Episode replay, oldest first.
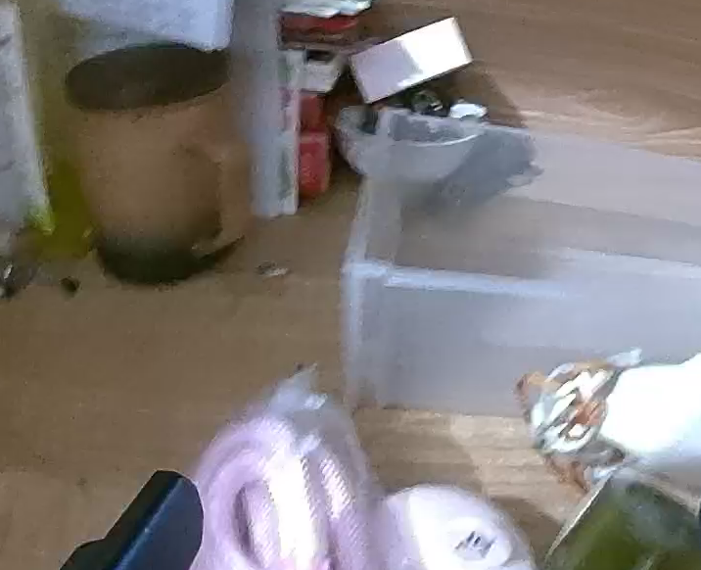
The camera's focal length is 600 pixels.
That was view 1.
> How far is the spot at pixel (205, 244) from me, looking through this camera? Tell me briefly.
31.2 centimeters from the camera.
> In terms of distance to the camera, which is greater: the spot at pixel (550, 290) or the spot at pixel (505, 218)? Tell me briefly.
The spot at pixel (505, 218) is further away.
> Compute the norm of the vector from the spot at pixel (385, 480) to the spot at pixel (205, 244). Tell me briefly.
Close to 15.7 centimeters.
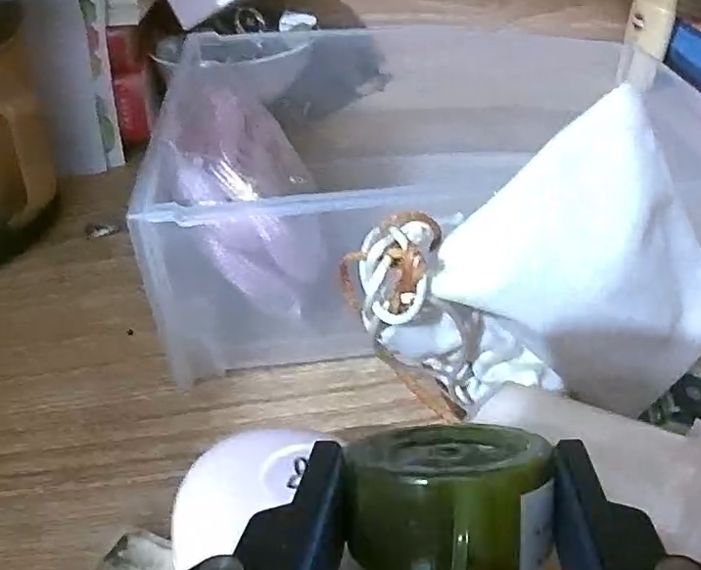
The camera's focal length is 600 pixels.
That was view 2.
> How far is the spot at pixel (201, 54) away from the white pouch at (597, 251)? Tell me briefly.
Close to 21.7 centimeters.
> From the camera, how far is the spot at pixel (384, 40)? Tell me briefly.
Around 29.4 centimeters.
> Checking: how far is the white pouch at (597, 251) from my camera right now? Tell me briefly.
15.0 centimeters.
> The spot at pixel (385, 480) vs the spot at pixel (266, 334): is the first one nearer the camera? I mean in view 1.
yep
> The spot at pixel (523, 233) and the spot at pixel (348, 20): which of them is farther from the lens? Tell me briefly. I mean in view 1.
It's the spot at pixel (523, 233).
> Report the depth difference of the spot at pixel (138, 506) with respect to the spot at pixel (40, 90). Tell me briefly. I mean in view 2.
About -11.0 centimeters.
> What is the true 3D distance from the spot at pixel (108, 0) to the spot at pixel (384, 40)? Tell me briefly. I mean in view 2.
The distance is about 15.1 centimeters.
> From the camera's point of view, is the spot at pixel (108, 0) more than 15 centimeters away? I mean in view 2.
yep
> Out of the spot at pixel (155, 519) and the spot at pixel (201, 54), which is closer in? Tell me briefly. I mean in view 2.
The spot at pixel (155, 519) is nearer.
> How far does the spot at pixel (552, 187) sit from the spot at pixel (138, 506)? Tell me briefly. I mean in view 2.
Roughly 15.9 centimeters.
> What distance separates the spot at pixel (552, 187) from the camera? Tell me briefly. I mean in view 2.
That's 15.1 centimeters.
